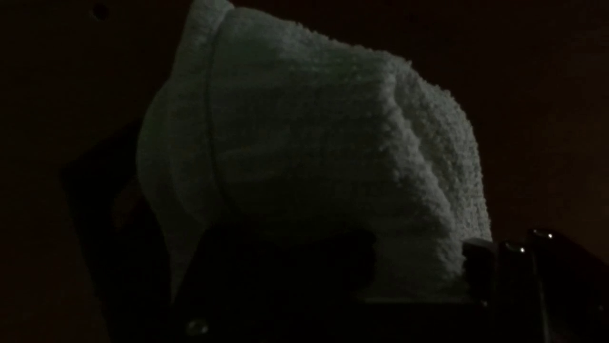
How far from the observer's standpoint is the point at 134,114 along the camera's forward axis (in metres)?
0.23

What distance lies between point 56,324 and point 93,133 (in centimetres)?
15.5

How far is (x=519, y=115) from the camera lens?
292mm

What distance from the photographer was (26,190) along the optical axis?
0.23 m

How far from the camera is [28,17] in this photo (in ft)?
0.67

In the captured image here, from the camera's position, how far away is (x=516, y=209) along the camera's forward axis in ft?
1.06

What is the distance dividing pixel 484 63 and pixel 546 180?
0.439ft

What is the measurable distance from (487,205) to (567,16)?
16.2 centimetres

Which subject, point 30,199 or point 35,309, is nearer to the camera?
point 30,199

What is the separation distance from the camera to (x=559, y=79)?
28.9 cm

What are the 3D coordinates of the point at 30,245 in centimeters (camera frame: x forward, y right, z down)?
(24.5, -19.3, 5.0)

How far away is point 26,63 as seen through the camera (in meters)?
0.21

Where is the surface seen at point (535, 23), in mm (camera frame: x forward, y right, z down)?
(268, 177, -115)

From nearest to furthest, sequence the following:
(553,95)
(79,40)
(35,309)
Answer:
(79,40) → (35,309) → (553,95)

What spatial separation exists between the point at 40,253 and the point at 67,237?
0.070 feet

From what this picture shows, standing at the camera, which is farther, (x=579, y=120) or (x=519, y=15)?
(x=579, y=120)

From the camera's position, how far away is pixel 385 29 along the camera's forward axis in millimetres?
247

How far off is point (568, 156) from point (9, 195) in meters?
0.44

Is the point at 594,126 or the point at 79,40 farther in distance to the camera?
the point at 594,126

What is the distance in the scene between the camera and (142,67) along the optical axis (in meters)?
0.22

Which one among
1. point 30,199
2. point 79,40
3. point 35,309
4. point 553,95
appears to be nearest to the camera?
point 79,40

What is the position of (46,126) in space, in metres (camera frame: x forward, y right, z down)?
(0.224, -0.166, -0.030)

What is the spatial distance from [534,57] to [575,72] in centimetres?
4.5
